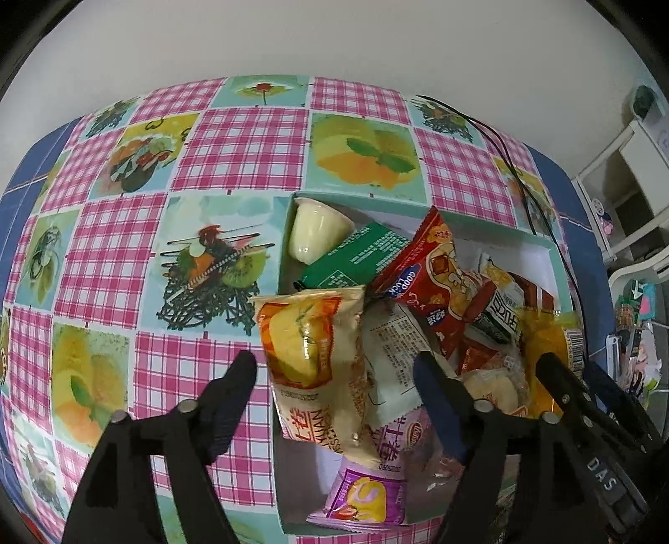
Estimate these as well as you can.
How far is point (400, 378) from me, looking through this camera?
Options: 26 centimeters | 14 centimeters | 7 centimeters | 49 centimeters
14 centimeters
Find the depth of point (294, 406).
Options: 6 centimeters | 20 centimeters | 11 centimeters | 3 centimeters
11 centimeters
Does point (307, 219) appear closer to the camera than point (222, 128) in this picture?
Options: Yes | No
Yes
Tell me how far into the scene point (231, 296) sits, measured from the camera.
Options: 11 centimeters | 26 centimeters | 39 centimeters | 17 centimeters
17 centimeters
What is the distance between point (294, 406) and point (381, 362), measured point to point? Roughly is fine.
6 centimeters.
